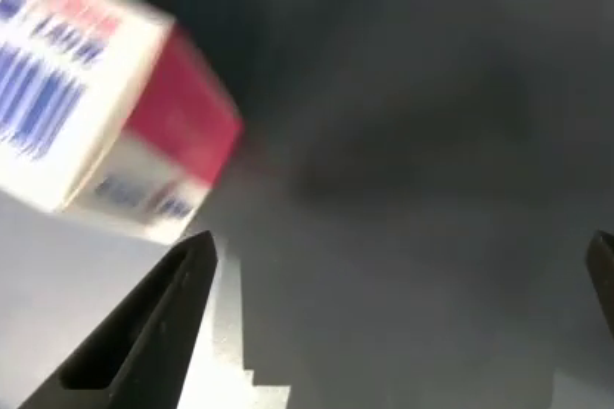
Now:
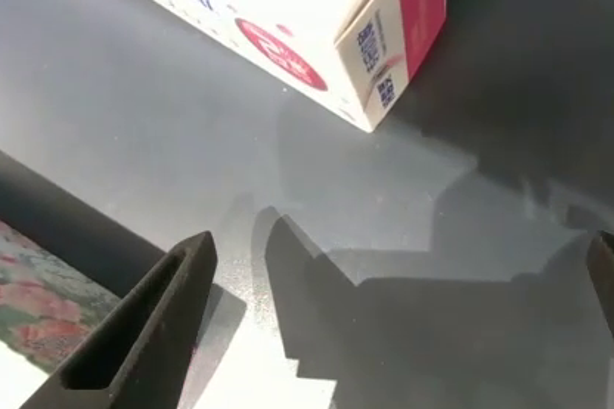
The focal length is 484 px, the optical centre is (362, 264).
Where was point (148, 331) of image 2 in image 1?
on the gripper
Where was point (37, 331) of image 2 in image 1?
out of view
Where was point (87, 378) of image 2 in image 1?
on the gripper
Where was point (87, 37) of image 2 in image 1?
out of view
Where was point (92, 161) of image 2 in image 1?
out of view
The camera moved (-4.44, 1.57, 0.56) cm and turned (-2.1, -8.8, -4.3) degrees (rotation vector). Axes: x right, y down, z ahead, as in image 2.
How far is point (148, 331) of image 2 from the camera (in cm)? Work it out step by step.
In image 1: it moves with the camera, so can't triangulate
Depth by eye: about 8.6 cm
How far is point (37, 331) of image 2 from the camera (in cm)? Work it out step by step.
In image 1: out of view, so can't triangulate
Depth by eye: about 11.3 cm
